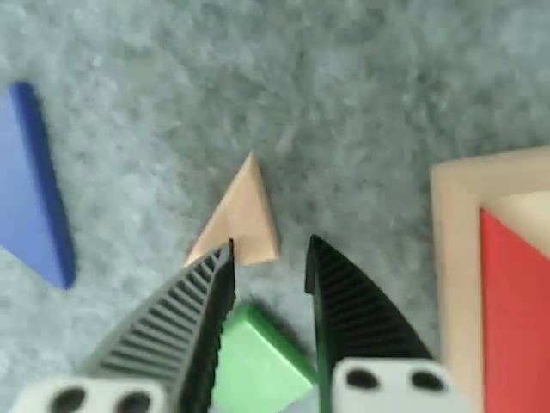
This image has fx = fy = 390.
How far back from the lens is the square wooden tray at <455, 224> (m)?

roughly 0.109 metres

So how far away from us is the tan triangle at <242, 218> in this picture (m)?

roughly 0.119 metres

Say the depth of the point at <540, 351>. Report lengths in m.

roughly 0.119 metres

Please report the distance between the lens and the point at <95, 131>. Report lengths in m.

roughly 0.120 metres

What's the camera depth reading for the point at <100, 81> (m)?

roughly 0.115 metres

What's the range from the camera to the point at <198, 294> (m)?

roughly 0.099 metres

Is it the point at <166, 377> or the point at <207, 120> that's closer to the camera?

the point at <166, 377>

